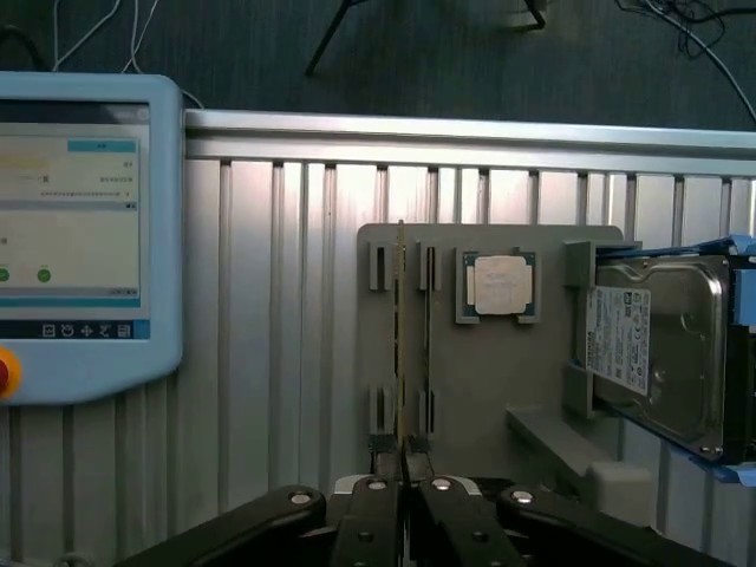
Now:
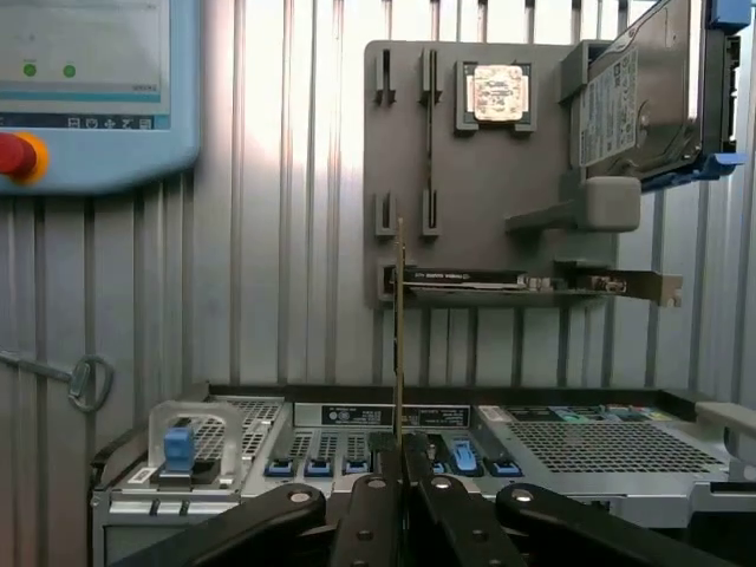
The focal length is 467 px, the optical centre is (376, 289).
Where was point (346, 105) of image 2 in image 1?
[339, 291]
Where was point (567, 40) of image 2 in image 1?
[573, 215]
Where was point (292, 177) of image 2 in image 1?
[281, 371]
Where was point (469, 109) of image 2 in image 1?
[469, 302]
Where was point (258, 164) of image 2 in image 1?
[245, 358]
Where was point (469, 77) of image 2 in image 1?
[469, 268]
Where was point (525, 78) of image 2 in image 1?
[528, 268]
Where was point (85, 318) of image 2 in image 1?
[63, 515]
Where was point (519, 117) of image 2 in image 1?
[522, 310]
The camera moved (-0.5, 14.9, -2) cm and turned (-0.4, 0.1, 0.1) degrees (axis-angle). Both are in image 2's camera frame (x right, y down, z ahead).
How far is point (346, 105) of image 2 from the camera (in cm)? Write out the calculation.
Match in image 1: (339, 291)
Lens distortion: small
Without the rotation = (339, 291) rotated by (0.4, -0.1, -0.1) degrees = (338, 288)
Disparity in y = 288 - 105 = 183 px
Pixels from centre = 288 - 289 = -1 px
Depth = (focal length * move down - pixels from centre * move ahead) / disparity = (467 * 14.9 - (-1) * (-2)) / 183 = (6958.3 - 2) / 183 = 6956.3 / 183 = 38.0 cm
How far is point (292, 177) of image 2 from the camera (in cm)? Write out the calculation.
Match in image 1: (281, 371)
Lens distortion: small
Without the rotation = (281, 371) rotated by (0.4, -0.1, -0.1) degrees = (280, 368)
Disparity in y = 368 - 177 = 191 px
Pixels from centre = 368 - 289 = 79 px
Depth = (focal length * move down - pixels from centre * move ahead) / disparity = (467 * 14.9 - 79 * (-2)) / 191 = (6958.3 - (-158)) / 191 = 7116.3 / 191 = 37.3 cm
